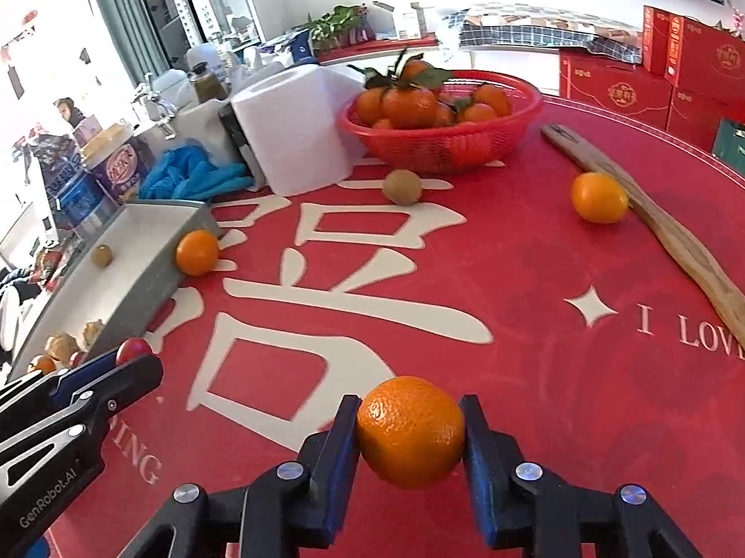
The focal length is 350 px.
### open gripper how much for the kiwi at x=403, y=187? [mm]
approx. 29 mm

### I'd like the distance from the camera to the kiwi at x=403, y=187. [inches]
approx. 8.9 in

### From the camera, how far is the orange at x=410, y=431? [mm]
approx. 92 mm

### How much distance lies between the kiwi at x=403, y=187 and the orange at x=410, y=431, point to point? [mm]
approx. 179 mm

